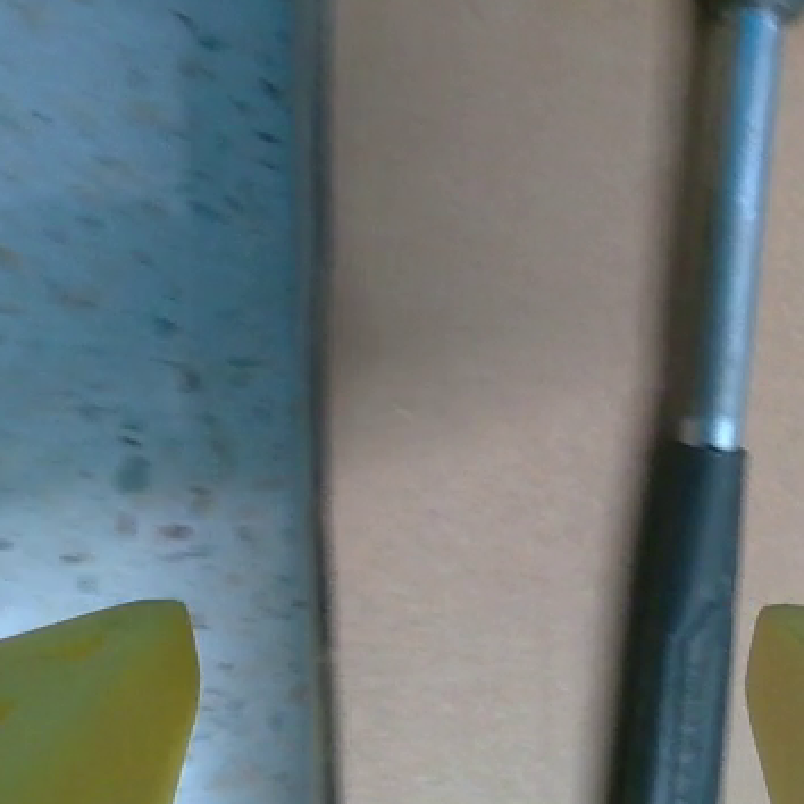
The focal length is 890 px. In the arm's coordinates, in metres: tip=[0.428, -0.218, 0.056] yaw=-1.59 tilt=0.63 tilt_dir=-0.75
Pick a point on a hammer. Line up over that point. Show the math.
Hammer: pixel (725, 348)
Spot straight below the gripper: (351, 551)
Offset right in the image ≈ 0.061 m
Offset up in the image ≈ 0.029 m
Image right, in the arm's axes = (cos(yaw), sin(yaw)) = (cos(-1.59), sin(-1.59)) = (-0.019, -1.000)
Image up, in the arm's axes = (-sin(yaw), cos(yaw)) = (1.000, -0.019)
Move = offset right × image right + offset up × image up = 0.061 × (-0.019, -1.000) + 0.029 × (1.000, -0.019) = (0.028, -0.062) m
Target = tip + move = (0.428, -0.218) + (0.028, -0.062) = (0.456, -0.280) m
Distance to move = √(0.028² + (-0.062)²) = 0.068 m
Already lined up (within 0.02 m)? 0.068 ≥ 0.02, so no
